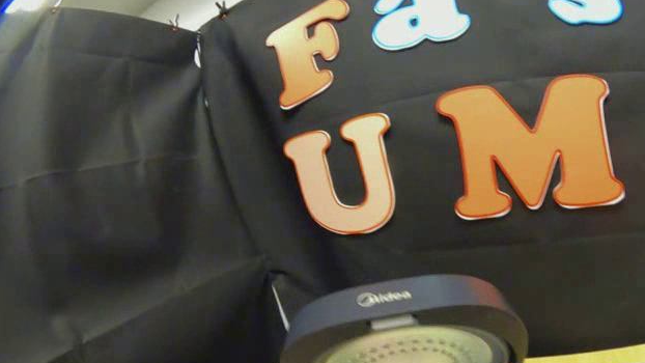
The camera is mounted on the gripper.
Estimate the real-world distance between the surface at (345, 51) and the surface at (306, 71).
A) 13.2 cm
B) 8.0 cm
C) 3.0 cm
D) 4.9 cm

A

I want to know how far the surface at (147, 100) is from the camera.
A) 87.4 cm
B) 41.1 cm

A

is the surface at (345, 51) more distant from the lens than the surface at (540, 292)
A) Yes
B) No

A

